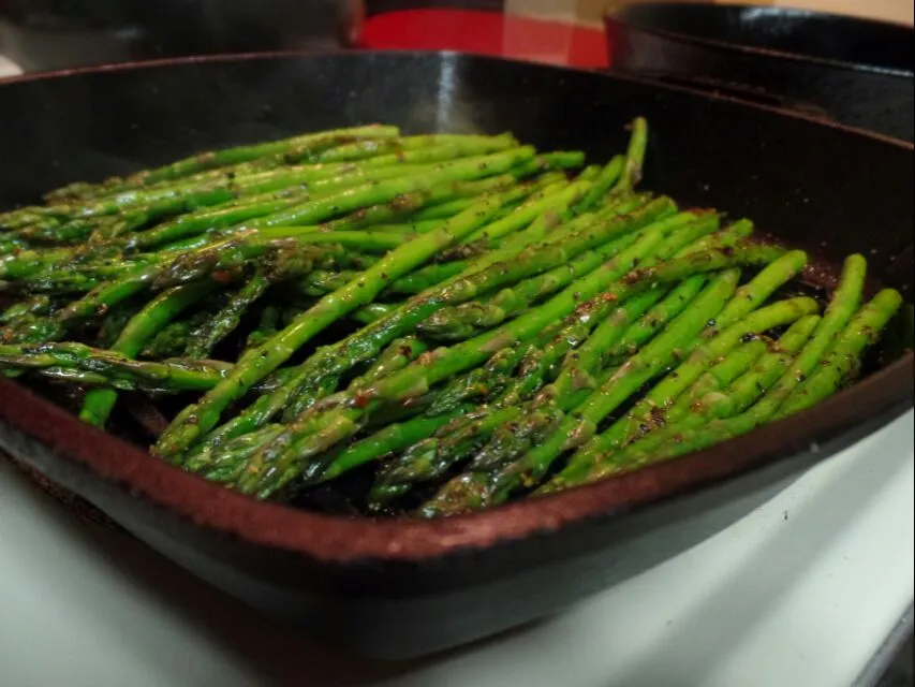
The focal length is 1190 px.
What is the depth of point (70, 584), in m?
0.291
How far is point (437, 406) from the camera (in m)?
0.302
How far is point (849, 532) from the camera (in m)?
0.326
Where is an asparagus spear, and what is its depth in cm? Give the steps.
Position in the image: (466, 357)
Endpoints: (242, 478), (779, 250)
Size in pixels = √((779 - 242)² + (478 - 250)²) = 583 px
Actual size ≈ 15.0 cm
Depth = focal length · actual size / size in pixels = 1190 · 15.0 / 583 = 30.6 cm
